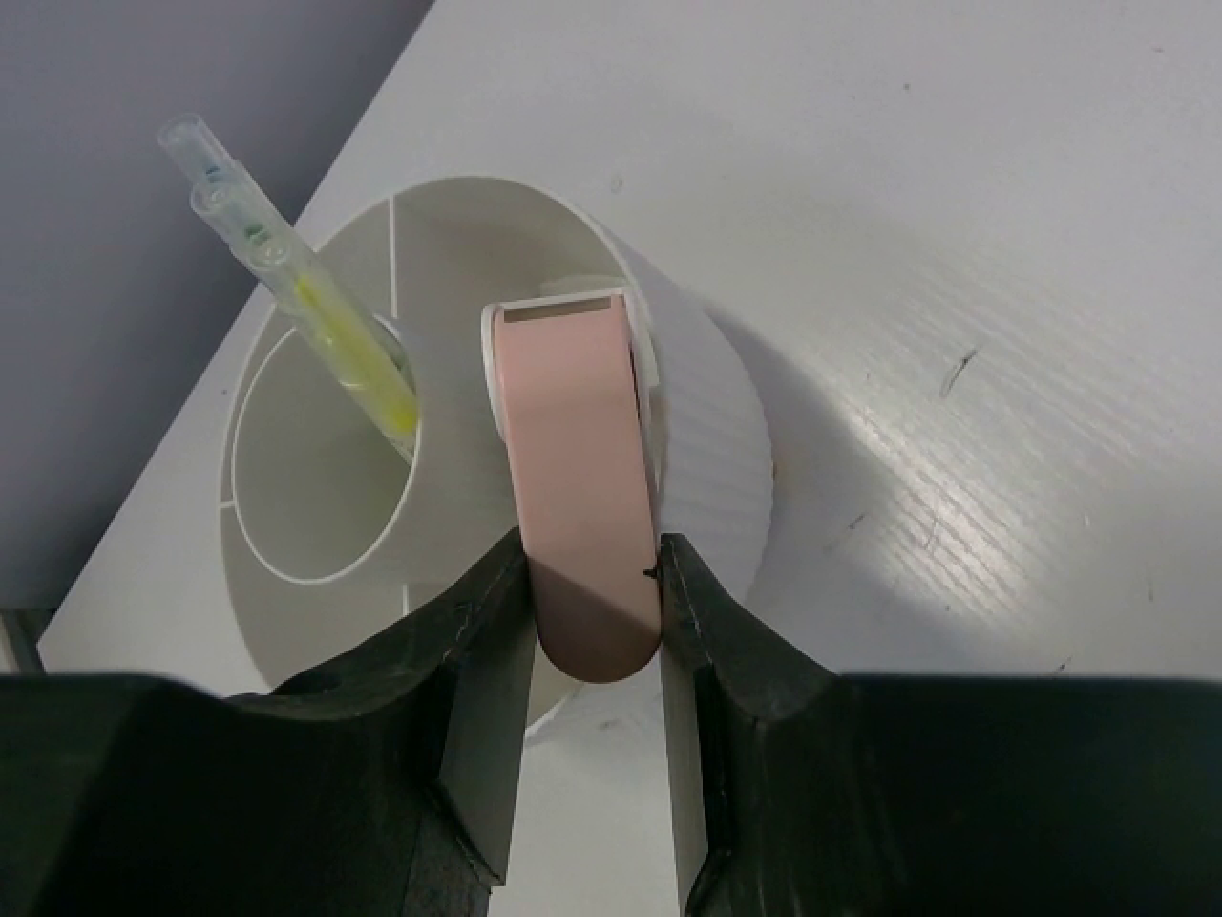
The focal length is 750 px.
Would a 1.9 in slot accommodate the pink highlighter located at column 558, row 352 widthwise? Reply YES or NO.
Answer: YES.
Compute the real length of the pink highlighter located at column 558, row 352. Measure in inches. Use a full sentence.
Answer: The physical length of the pink highlighter located at column 558, row 352 comes to roughly 2.7 in.
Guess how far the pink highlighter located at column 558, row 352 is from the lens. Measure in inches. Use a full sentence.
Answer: The pink highlighter located at column 558, row 352 sits 4.7 in from the camera.
